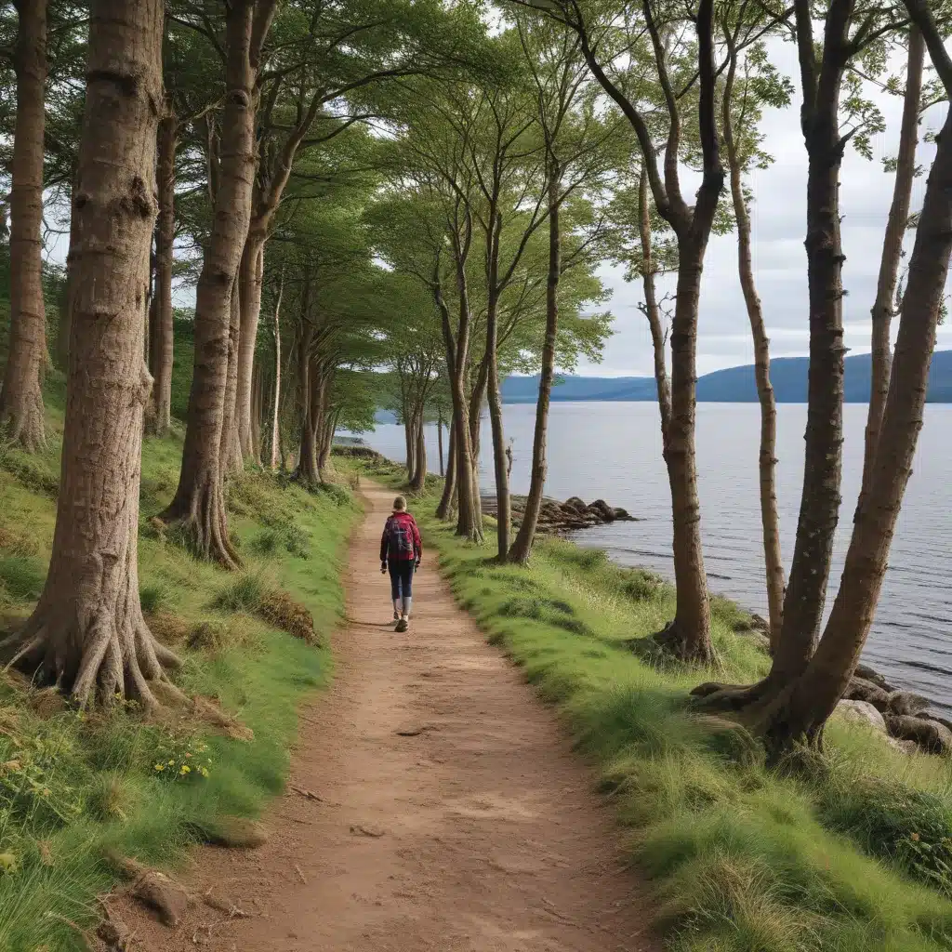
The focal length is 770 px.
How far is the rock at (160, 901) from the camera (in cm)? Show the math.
Endpoints: (138, 875), (182, 914)
Actual span ≈ 31.1 cm
Span in the image = sqrt((182 - 138)^2 + (914 - 875)^2) = 59 px
Depth = focal length * actual span / span in the image = 770 * 31.1 / 59 = 405.9 cm
